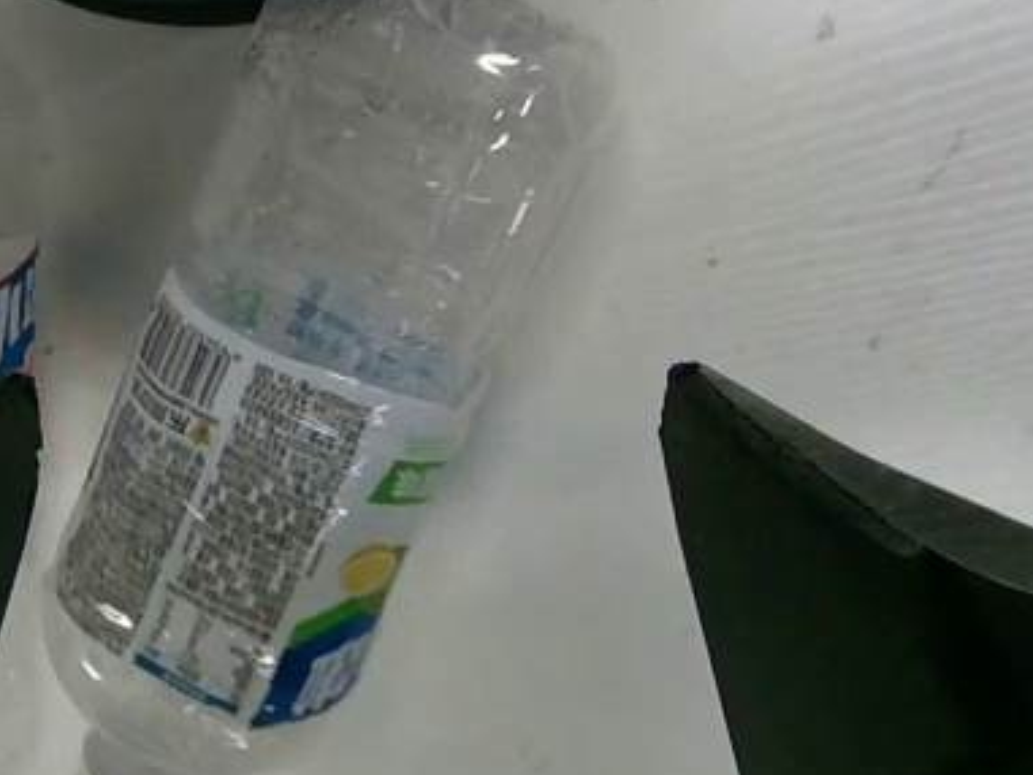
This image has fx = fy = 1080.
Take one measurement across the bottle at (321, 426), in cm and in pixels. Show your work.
Real span ≈ 5.9 cm
Edge pixels: (135, 351), (439, 474)
Apparent span = √((439 - 135)² + (474 - 351)²) = 328 px
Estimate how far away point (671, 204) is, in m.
0.224
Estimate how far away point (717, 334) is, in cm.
22.4
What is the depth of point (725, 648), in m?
0.123
